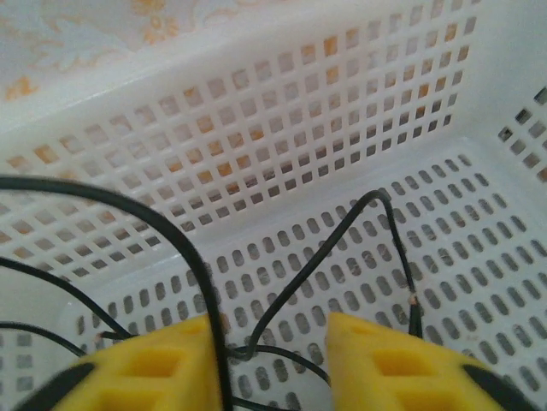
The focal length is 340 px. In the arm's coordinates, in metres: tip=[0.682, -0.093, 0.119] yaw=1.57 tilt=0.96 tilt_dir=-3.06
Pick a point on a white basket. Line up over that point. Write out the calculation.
White basket: pixel (249, 128)
Going straight down, the gripper lands at: (299, 353)
Offset right in the image ≈ -0.015 m
Offset up in the image ≈ 0.093 m
Image right, in the arm's axes = (cos(yaw), sin(yaw)) = (cos(1.57), sin(1.57)) = (0.001, 1.000)
Image up, in the arm's axes = (-sin(yaw), cos(yaw)) = (-1.000, 0.001)
Move = offset right * image right + offset up * image up = -0.015 * (0.001, 1.000) + 0.093 * (-1.000, 0.001) = (-0.093, -0.015) m
Target = tip + move = (0.682, -0.093) + (-0.093, -0.015) = (0.589, -0.108) m
Length of the move = sqrt((-0.093)^2 + (-0.015)^2) = 0.094 m
Lined up before moving (within 0.02 m)? 0.094 >= 0.02, so no
